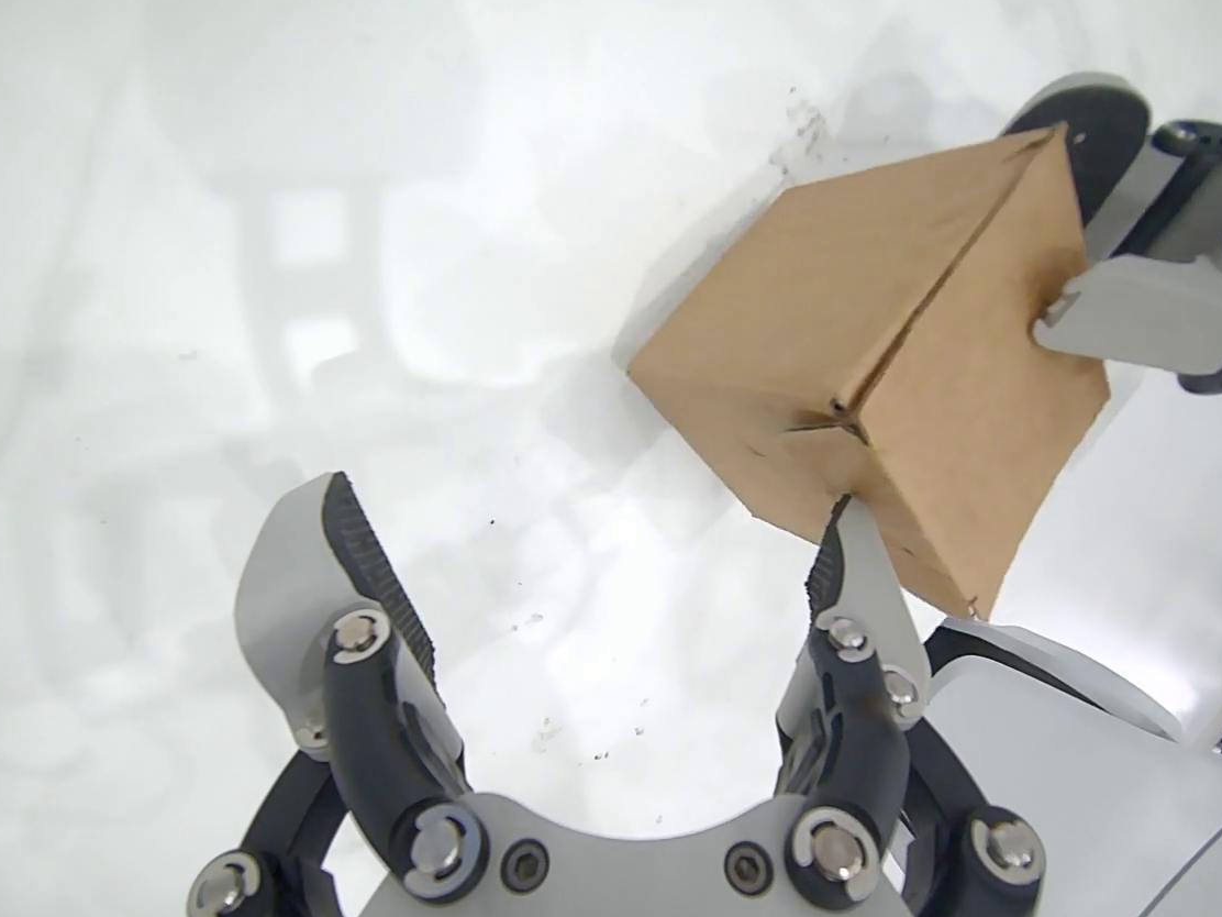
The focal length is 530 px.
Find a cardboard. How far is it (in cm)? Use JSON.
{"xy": [856, 347], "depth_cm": 10.3}
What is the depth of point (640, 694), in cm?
23.9
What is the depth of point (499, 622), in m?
0.192
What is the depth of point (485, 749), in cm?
21.4
